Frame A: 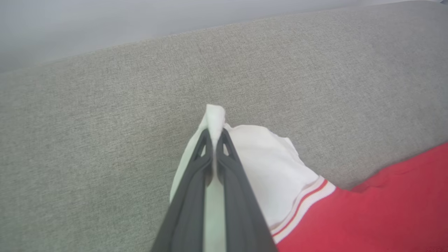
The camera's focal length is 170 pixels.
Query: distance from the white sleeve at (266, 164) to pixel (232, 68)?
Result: 117 millimetres
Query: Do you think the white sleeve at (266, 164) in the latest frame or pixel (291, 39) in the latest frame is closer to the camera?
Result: the white sleeve at (266, 164) in the latest frame
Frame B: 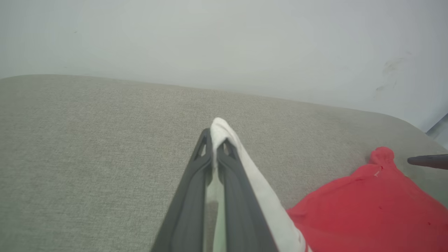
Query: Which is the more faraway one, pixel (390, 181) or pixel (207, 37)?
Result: pixel (207, 37)
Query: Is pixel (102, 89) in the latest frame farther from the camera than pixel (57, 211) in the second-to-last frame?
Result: yes
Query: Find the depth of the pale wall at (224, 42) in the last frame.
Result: 505 millimetres
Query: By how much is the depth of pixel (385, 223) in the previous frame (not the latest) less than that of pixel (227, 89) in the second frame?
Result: 432 millimetres
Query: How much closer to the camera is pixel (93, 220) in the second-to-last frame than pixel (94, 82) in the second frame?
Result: 222 millimetres
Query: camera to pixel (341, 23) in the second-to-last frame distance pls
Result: 257 millimetres
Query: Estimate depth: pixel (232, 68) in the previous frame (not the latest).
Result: 203 millimetres
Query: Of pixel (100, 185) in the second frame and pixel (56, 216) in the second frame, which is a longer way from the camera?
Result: pixel (100, 185) in the second frame
